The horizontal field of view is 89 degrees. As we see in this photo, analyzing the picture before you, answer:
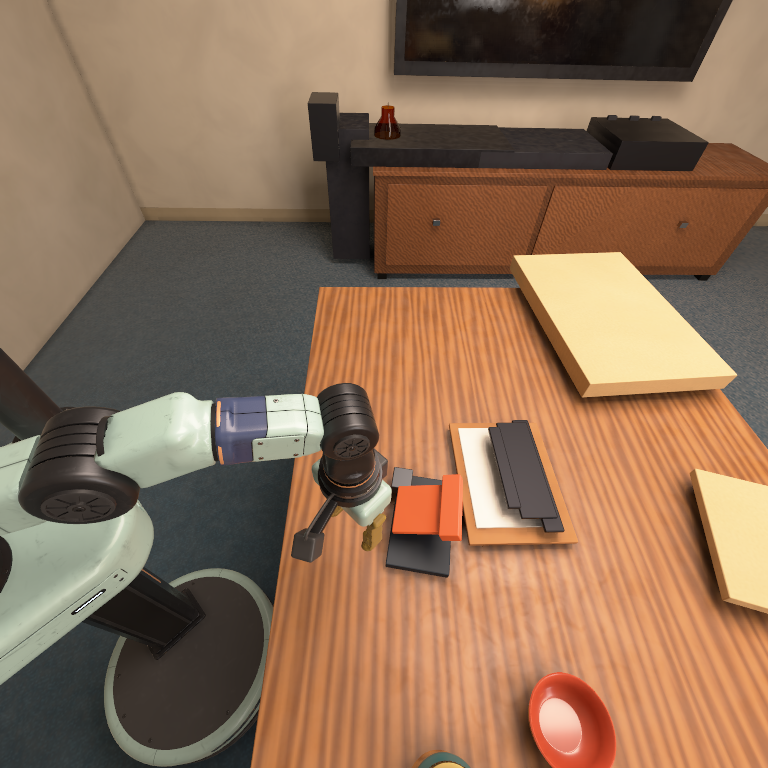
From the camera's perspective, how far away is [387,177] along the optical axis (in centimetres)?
203.9

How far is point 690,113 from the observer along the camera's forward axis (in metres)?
2.536

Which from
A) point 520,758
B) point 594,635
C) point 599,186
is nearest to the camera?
point 520,758

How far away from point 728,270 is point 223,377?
11.041 ft

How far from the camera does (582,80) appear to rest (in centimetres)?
239.0

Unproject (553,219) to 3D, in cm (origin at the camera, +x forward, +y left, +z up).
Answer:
(221.9, -97.3, 94.5)

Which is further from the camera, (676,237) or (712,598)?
(676,237)

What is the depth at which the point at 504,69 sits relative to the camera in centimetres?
222.0

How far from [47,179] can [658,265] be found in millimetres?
3589

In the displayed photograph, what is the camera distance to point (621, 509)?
689 mm

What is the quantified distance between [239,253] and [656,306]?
250.8cm

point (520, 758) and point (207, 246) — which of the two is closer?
point (520, 758)

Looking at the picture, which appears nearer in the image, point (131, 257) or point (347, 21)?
point (347, 21)

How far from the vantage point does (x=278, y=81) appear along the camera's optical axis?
2353 millimetres

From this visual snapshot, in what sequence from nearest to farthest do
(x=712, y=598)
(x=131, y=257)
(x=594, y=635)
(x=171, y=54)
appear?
1. (x=594, y=635)
2. (x=712, y=598)
3. (x=171, y=54)
4. (x=131, y=257)

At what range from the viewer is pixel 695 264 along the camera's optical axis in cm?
246.6

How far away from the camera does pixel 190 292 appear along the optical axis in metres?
2.375

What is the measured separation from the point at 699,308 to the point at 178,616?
3.030 m

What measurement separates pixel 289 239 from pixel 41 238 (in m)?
1.396

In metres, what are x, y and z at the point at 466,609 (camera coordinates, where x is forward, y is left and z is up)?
(0.580, -0.124, -0.338)

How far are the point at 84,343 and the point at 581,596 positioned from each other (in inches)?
96.72

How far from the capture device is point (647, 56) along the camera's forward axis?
86.30 inches

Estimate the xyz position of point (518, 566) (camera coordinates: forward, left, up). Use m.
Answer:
(0.622, -0.216, -0.294)
